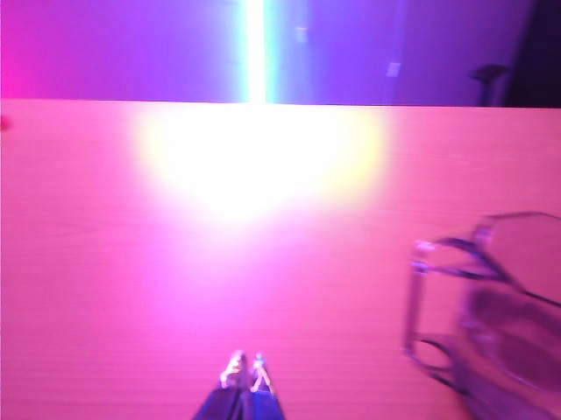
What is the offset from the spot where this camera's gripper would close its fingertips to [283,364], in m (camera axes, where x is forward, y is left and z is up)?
(0.159, -0.006, -0.060)

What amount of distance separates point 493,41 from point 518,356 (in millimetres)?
1888

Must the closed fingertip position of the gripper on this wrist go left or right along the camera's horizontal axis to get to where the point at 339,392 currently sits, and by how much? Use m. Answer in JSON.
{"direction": "right", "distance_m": 0.040}

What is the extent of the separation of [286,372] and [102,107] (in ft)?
1.890

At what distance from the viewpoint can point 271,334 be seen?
0.898 ft

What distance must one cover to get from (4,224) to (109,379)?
22.2cm

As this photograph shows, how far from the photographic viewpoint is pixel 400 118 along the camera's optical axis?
25.36 inches

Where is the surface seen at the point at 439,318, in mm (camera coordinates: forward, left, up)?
(289, -110, -78)

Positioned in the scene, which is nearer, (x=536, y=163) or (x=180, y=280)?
(x=180, y=280)

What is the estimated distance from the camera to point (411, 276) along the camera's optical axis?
0.326 m

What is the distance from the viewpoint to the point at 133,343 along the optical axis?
265 mm

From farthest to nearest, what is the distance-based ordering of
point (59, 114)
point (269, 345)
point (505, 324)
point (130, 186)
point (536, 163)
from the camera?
1. point (59, 114)
2. point (536, 163)
3. point (130, 186)
4. point (269, 345)
5. point (505, 324)

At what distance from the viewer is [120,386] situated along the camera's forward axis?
0.239m

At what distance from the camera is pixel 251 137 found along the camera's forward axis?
562mm

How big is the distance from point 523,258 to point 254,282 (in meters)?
0.186

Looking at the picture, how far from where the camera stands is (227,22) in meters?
1.662

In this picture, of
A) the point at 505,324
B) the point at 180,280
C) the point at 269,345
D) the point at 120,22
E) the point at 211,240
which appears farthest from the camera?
the point at 120,22

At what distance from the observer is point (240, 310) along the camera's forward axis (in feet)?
0.955

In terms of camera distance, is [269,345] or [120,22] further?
[120,22]

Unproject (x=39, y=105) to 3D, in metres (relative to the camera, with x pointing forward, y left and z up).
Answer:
(0.653, 0.405, 0.173)

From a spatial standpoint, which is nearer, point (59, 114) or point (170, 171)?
point (170, 171)

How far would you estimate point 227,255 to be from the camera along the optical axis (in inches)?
13.53

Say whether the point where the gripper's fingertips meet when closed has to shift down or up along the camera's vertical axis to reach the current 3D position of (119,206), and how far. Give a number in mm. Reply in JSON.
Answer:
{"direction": "up", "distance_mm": 43}

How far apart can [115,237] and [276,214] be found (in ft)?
0.495

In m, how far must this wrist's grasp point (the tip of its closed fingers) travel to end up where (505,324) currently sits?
0.141

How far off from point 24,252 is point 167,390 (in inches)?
7.79

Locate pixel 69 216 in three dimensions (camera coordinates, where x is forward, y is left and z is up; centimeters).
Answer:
(38.7, 21.1, -0.5)
